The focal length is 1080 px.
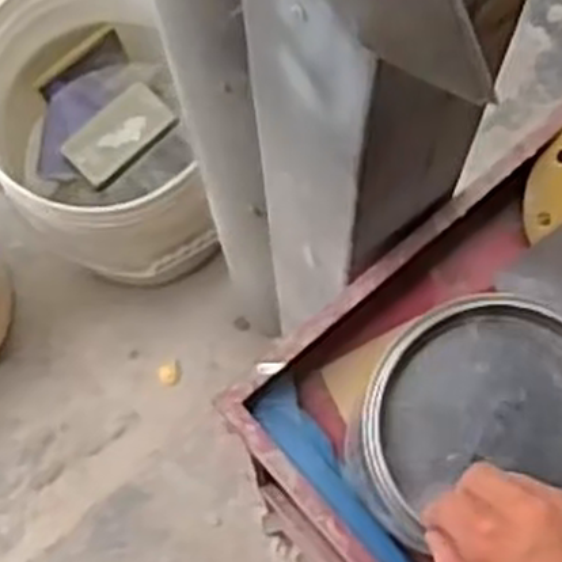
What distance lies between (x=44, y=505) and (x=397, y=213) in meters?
0.918

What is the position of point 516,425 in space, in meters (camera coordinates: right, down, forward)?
(0.138, 0.085, 0.629)

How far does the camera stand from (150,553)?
1.415 metres

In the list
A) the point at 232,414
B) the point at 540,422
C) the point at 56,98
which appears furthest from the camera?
the point at 56,98

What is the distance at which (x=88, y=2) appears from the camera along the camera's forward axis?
1.360m

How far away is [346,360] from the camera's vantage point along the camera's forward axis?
786 millimetres

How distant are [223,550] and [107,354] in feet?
1.033

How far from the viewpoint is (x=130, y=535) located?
142.5cm

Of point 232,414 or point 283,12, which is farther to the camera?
point 232,414

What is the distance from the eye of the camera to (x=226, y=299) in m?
1.511

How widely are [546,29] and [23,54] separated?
723 mm

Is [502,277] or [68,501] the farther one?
[68,501]

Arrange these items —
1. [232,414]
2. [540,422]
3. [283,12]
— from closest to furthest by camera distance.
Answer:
[283,12]
[540,422]
[232,414]

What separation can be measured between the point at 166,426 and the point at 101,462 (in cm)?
10.2

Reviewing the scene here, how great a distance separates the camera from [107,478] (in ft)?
4.769

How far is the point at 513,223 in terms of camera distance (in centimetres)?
79.7

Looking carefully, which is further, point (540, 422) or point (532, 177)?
point (532, 177)

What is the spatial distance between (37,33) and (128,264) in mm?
296

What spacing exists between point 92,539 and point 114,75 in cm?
62.3

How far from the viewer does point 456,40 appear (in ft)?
1.092

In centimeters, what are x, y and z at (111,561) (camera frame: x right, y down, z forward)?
(-22.7, 37.6, 141.3)

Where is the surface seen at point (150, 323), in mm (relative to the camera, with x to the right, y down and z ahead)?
(-184, 61, 1506)

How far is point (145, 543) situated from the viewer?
1.419m
